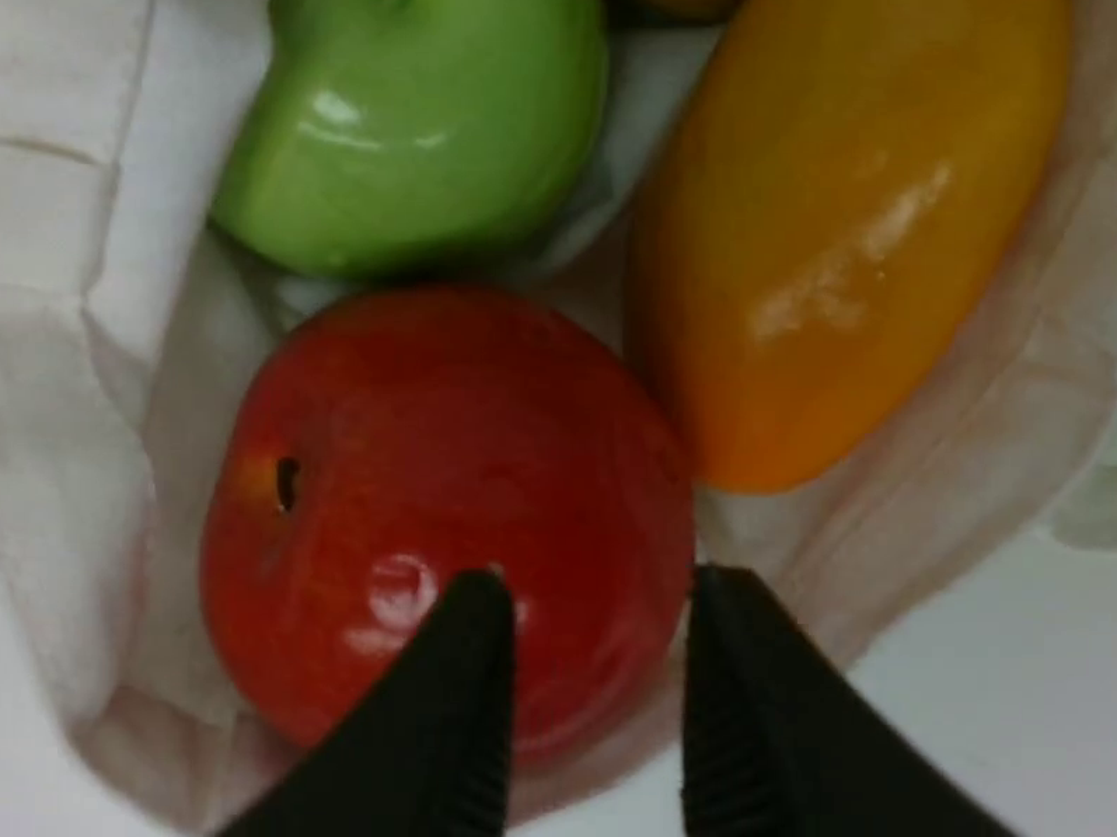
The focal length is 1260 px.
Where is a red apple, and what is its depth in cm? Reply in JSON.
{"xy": [451, 442], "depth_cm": 17.3}
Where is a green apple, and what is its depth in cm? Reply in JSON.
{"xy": [421, 126], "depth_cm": 19.3}
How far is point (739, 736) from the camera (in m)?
0.092
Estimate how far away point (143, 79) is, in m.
0.162
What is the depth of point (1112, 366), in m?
0.199
